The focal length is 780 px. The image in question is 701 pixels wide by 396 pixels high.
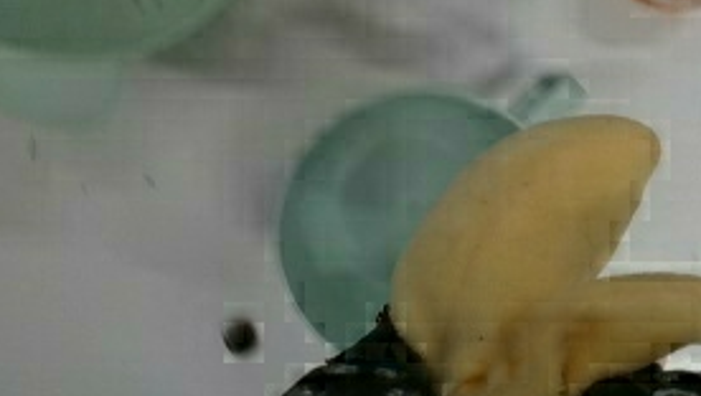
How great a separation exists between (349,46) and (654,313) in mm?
285

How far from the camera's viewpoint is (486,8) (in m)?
0.407

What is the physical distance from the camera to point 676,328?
136mm

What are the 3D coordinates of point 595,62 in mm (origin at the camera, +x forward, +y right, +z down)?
(409, 126, -70)

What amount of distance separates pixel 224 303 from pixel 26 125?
130 millimetres

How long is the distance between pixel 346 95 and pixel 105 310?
15.8cm

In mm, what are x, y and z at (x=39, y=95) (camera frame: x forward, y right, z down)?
(380, -152, -50)

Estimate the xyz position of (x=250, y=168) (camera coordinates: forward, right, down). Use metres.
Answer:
(0.386, -0.050, -0.014)

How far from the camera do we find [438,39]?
403 millimetres

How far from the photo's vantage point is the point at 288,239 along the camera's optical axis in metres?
0.379

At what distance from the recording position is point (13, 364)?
1.180 feet

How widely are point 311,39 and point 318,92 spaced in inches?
1.09

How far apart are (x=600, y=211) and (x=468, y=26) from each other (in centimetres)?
27.6

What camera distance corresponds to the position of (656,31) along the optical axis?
413 mm

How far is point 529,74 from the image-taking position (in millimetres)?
406

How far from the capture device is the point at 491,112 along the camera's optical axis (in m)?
0.395

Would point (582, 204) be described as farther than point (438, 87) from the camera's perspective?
No

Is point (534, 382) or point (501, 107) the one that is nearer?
point (534, 382)

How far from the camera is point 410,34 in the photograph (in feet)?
1.318

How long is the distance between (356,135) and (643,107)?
0.486 feet

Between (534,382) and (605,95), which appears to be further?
(605,95)
